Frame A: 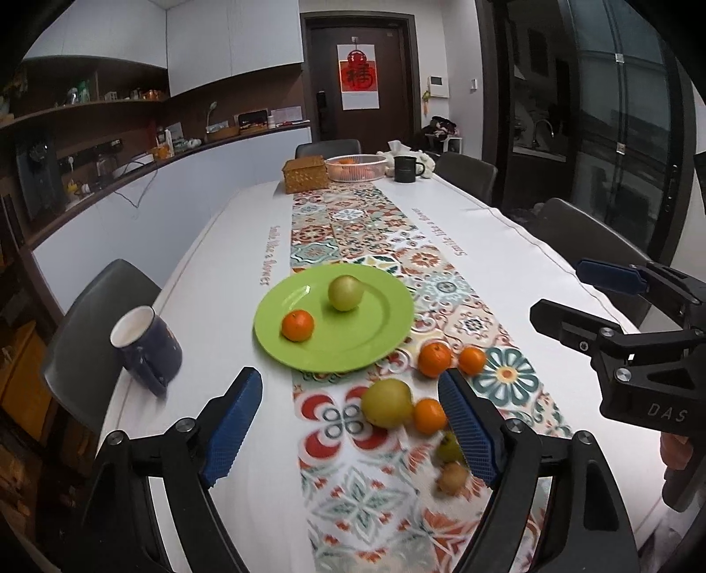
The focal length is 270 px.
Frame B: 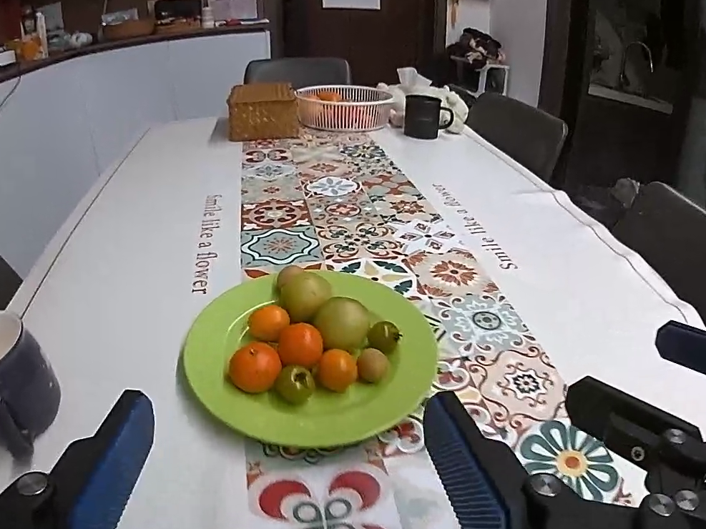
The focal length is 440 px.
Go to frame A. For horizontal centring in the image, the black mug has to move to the right.
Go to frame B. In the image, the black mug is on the left.
